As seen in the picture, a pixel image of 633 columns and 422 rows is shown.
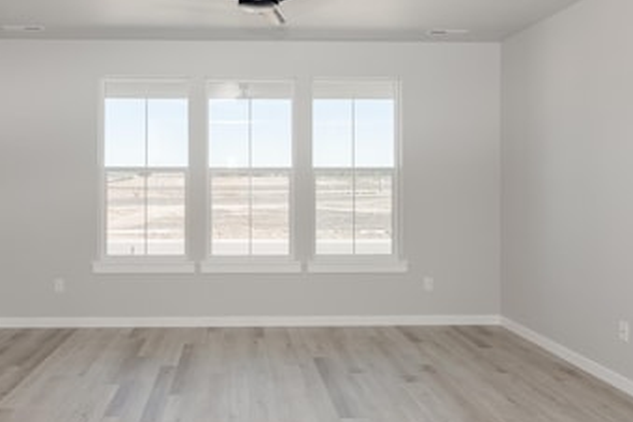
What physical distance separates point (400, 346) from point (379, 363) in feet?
1.88

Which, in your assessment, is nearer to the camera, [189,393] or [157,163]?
[189,393]

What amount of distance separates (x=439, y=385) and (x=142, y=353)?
234 centimetres

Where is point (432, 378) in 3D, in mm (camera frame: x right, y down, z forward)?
(812, 1194, 4561)

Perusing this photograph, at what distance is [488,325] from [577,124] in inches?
88.3

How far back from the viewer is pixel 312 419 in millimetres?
3709

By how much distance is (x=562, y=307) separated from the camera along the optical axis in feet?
17.1

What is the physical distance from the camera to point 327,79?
610 centimetres

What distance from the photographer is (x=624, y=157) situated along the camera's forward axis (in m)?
4.42

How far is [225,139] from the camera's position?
19.7 feet

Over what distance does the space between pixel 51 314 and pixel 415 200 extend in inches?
147

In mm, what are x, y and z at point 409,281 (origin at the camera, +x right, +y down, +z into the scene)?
(904, 689, 6254)

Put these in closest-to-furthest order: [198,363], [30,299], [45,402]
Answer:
[45,402] → [198,363] → [30,299]

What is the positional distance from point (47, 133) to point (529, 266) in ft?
15.3

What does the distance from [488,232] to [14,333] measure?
4.68m

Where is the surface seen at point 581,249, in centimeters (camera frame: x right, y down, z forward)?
(201, 29, 495)

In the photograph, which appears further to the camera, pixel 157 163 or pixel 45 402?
pixel 157 163

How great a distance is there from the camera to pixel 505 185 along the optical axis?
20.5 feet

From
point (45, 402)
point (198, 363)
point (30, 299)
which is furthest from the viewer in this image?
point (30, 299)

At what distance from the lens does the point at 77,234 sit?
576cm

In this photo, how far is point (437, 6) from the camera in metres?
4.92

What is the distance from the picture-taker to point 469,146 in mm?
6297

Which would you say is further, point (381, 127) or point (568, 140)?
point (381, 127)
